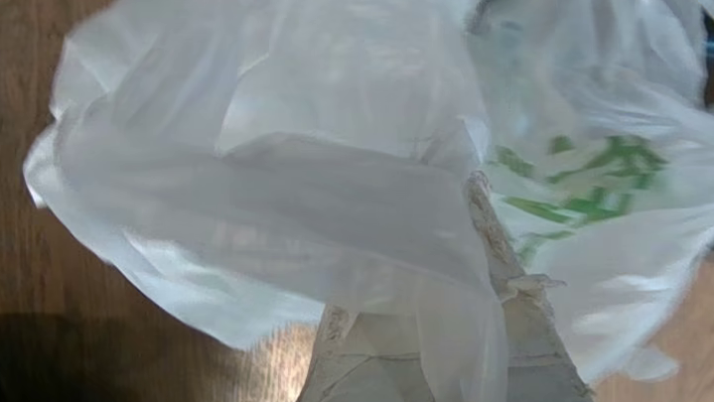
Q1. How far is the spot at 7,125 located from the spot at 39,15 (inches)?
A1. 4.0

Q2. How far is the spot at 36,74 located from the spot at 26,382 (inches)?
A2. 12.0

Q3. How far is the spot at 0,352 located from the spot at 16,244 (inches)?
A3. 4.5

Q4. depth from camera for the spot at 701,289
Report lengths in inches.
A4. 28.2

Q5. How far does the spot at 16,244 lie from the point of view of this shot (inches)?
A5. 23.5

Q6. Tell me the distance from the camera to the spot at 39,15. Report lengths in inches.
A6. 22.2

